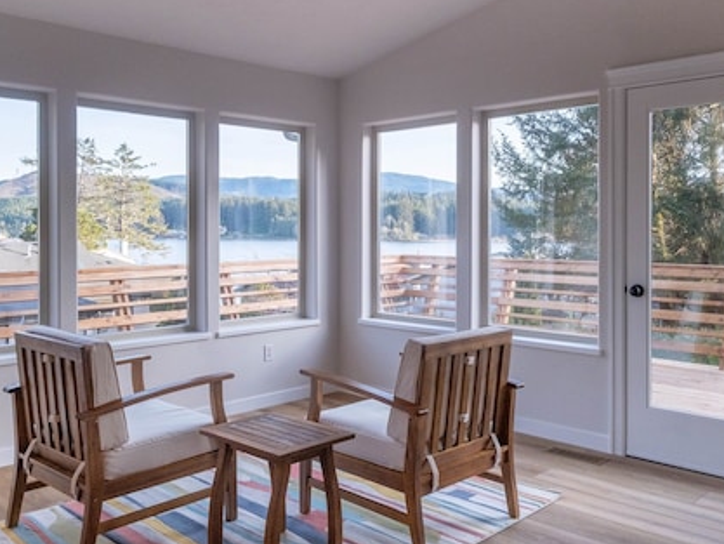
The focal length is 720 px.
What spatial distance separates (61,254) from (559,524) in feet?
9.68

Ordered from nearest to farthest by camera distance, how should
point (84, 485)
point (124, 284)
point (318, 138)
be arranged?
point (84, 485), point (124, 284), point (318, 138)

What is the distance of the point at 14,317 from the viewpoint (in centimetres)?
398

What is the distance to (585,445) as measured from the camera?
4.27 meters

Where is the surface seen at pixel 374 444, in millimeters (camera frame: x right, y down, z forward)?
(46, 678, 2881)

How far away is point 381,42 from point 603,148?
1724 mm

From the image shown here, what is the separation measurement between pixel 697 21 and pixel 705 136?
1.94ft

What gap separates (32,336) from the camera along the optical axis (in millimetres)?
2791

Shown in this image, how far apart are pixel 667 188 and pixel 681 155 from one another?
0.60 feet

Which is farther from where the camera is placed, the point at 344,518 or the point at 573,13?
the point at 573,13

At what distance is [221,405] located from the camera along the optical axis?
3.10 meters

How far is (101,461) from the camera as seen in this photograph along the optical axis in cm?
263

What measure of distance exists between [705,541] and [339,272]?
10.7 ft

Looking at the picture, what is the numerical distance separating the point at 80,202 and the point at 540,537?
307cm

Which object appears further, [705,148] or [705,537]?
[705,148]

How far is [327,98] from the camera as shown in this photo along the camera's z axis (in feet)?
18.1

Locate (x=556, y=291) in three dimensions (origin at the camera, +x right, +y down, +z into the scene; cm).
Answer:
(119, 11, 449)

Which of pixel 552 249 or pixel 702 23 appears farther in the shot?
pixel 552 249

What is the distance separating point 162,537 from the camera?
9.68 ft

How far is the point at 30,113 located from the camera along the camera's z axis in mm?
4008

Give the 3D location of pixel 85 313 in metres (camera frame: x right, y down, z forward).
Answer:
(-1.65, 0.25, 4.26)

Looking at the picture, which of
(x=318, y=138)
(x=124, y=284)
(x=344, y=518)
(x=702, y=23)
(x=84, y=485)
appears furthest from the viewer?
(x=318, y=138)

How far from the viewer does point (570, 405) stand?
4.36 m
